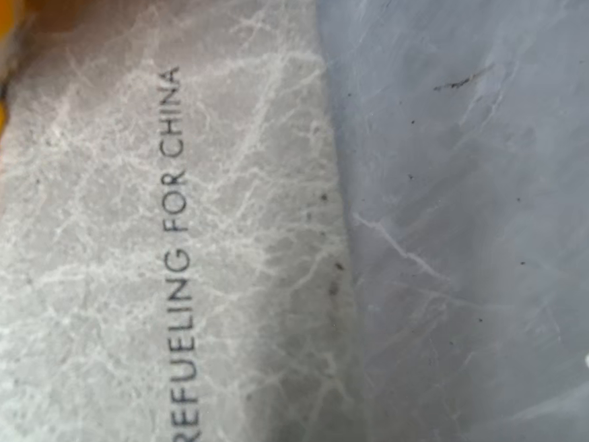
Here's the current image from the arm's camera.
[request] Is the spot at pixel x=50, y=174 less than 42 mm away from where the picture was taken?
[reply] Nope.
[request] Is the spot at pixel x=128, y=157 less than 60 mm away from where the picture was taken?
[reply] Nope.
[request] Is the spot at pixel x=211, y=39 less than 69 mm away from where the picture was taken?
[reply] Nope.
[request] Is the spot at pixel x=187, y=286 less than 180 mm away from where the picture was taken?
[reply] Yep.
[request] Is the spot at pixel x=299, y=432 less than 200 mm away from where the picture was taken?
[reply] Yep.
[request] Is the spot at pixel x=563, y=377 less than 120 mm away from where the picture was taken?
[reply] Nope.
